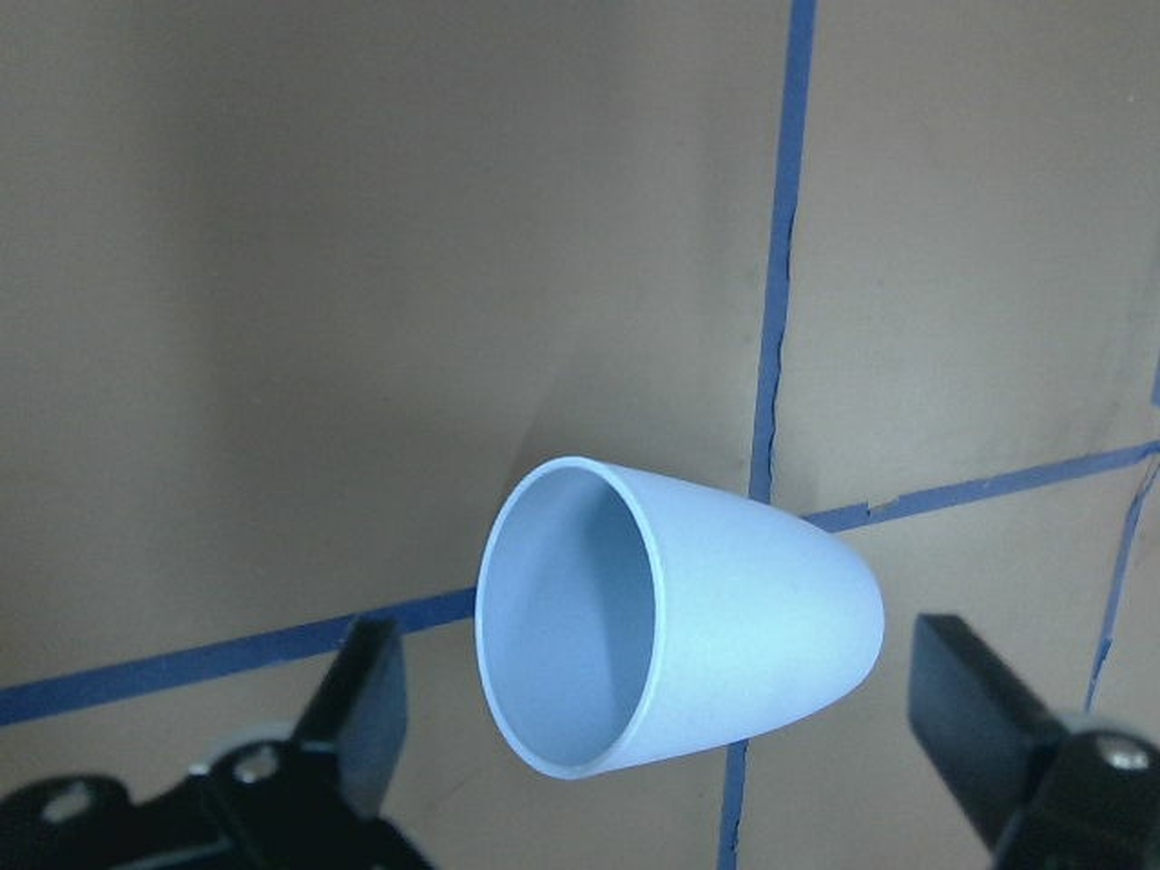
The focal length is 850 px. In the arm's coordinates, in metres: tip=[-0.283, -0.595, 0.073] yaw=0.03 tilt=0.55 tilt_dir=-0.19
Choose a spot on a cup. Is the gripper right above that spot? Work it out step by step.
Cup: at (727, 635)
Spot straight below the gripper: (508, 516)
Offset right in the picture ≈ 0.024 m
Offset up in the picture ≈ -0.013 m
Picture right, in the arm's axes = (cos(yaw), sin(yaw)) = (cos(0.03), sin(0.03)) = (1.000, 0.030)
Picture up, in the arm's axes = (-sin(yaw), cos(yaw)) = (-0.030, 1.000)
Move = offset right · picture right + offset up · picture up = 0.024 · (1.000, 0.030) + (-0.013) · (-0.030, 1.000) = (0.024, -0.012) m
Target = tip + move = (-0.283, -0.595) + (0.024, -0.012) = (-0.259, -0.607) m
Distance to move = √(0.024² + (-0.012)²) = 0.027 m
Lined up (within 0.02 m)? 0.027 ≥ 0.02, so no
